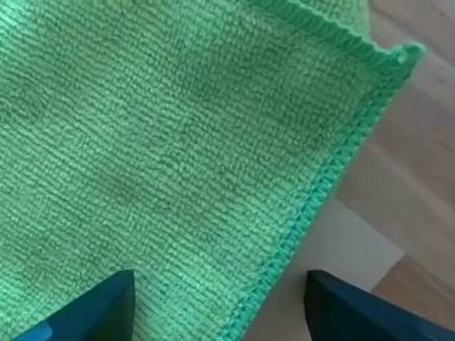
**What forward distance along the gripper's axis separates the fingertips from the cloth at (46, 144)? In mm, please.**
Roughly 20 millimetres.

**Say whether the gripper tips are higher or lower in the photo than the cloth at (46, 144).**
Lower.

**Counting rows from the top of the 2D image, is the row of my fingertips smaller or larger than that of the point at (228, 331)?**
Smaller.

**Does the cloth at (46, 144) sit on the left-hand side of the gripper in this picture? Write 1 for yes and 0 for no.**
1

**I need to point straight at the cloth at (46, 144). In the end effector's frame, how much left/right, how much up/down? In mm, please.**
50 millimetres left, then 36 millimetres up.

